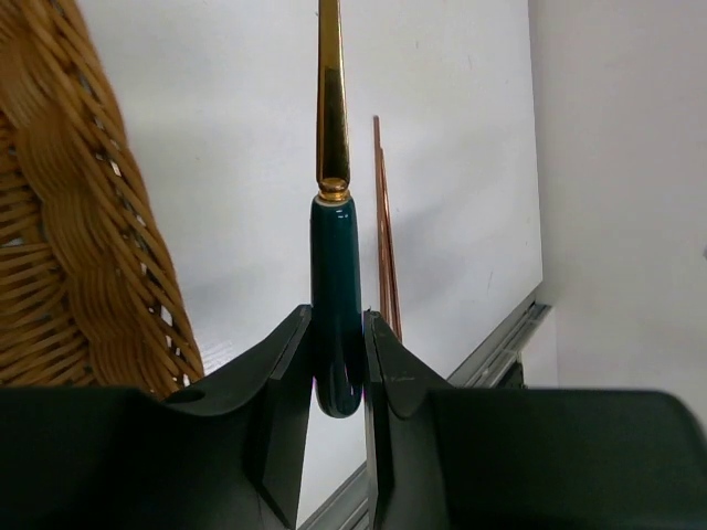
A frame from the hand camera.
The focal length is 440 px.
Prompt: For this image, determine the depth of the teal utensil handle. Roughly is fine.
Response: 0.12 m

